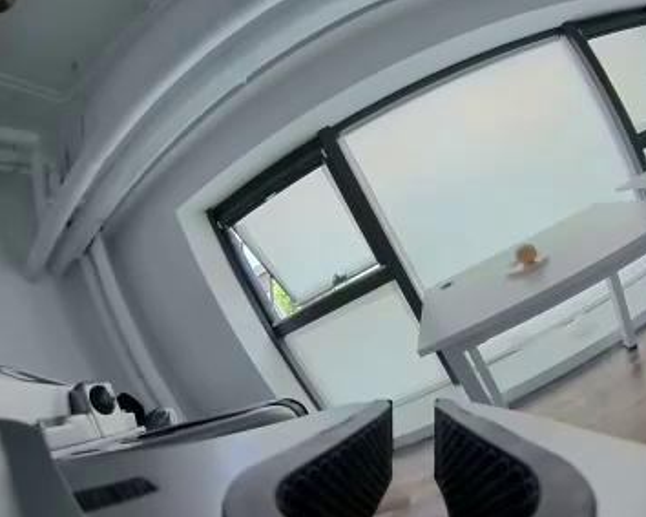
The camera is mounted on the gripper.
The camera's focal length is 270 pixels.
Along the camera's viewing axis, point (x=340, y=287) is 162.2 centimetres out.
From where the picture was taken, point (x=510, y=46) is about 111.2 centimetres away.
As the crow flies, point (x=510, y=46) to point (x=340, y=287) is 176.9 centimetres.
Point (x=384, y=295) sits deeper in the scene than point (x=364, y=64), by 43.8 centimetres.
